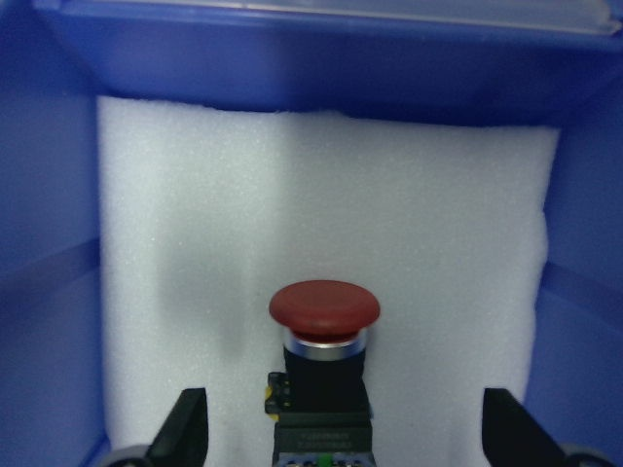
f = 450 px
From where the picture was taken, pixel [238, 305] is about 7.0 inches away.
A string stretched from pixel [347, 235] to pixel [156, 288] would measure 3.0 inches.
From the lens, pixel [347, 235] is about 6.9 inches away.
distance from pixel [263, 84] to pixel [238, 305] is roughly 3.3 inches
